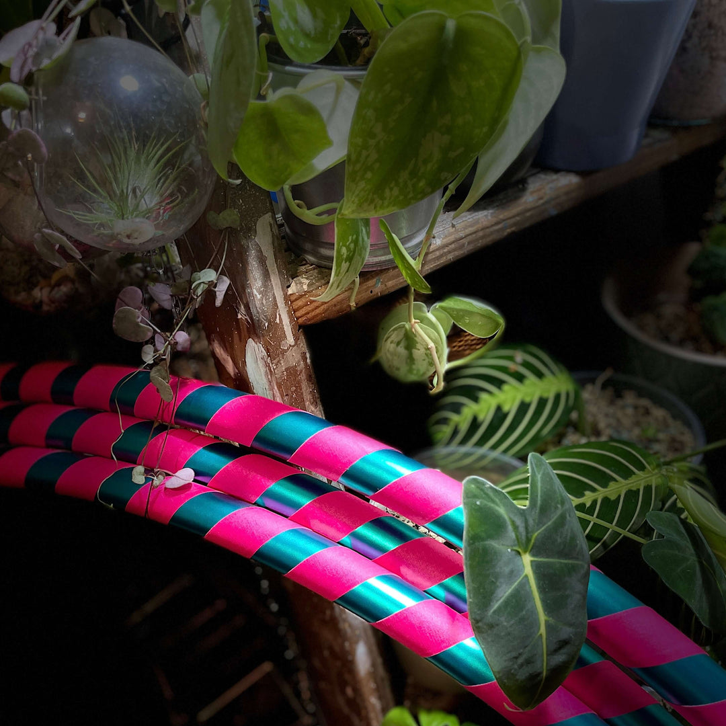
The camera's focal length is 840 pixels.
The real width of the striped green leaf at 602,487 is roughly 6.6 centimeters.
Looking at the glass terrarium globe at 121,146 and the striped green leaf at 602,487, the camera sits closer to the glass terrarium globe.
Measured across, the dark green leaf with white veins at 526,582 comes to 4.9 centimeters.
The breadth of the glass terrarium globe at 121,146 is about 9.1 centimeters.
